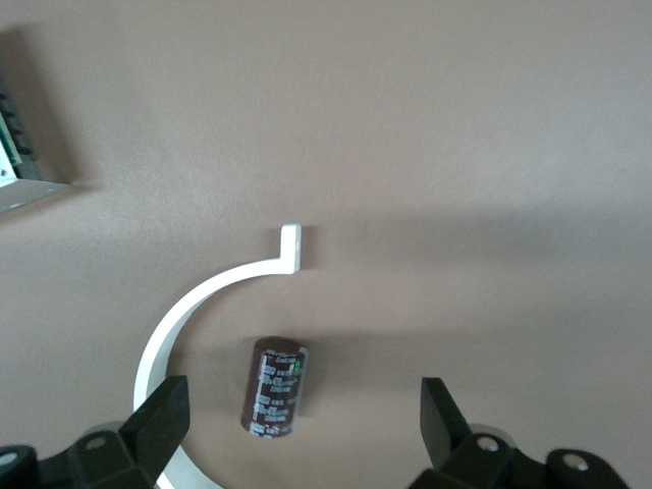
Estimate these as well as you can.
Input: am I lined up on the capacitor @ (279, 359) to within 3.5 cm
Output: Yep.
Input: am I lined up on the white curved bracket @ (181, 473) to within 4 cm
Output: Nope.
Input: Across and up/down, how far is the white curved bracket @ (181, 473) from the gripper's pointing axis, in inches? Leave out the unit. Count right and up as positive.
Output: [-3.0, -2.9]
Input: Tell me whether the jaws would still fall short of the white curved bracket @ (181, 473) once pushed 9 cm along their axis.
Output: Nope.
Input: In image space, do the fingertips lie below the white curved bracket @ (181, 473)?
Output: Nope.
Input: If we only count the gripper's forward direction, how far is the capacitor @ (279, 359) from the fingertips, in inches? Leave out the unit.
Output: 1.7
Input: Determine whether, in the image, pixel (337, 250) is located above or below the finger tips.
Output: Above.
